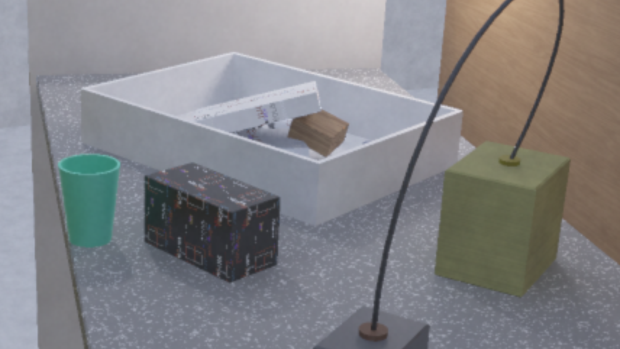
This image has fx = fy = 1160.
Find which of the block at column 319, row 131 and the cup at column 89, row 197 lies farther from the camera. The block.
How far is the box at column 212, row 220 from me, looking through this camera? No need to be exact. 1.2 m.
how far away is the cup at column 89, row 197 from the block at column 319, row 131
No need to be exact. 0.4 m.
how far the spot at column 229, row 138 from the spot at column 265, row 258
No need to be exact. 0.2 m.
The spot at column 549, row 215 and the spot at column 429, row 136: how much farther off is the second one? No need to be exact. 0.3 m.
Does the spot at column 265, row 258 or the spot at column 362, row 196 sit farther from the camera? The spot at column 362, row 196.
